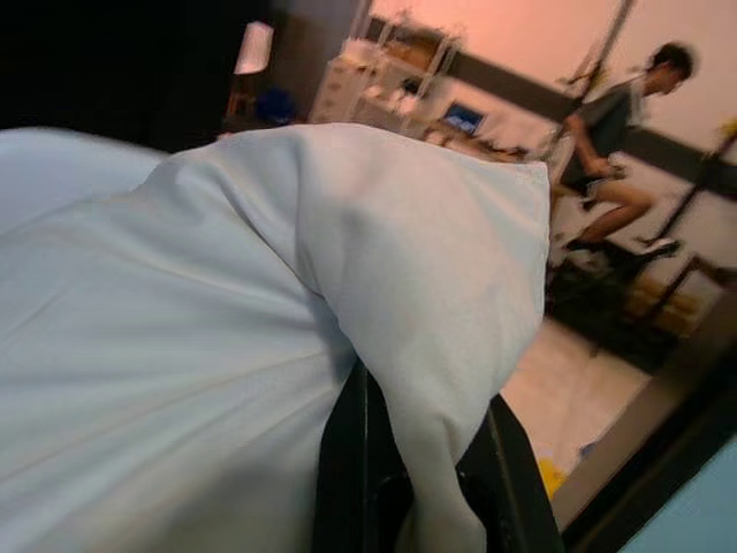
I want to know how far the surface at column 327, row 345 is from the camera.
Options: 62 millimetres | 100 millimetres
100 millimetres
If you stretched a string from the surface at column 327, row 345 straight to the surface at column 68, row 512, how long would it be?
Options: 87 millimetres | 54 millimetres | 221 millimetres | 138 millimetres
54 millimetres
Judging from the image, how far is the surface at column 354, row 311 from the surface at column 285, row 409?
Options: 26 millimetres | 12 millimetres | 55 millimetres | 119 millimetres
26 millimetres
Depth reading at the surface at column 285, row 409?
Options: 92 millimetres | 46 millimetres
92 millimetres
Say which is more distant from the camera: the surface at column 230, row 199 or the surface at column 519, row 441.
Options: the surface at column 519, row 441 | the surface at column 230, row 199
the surface at column 230, row 199
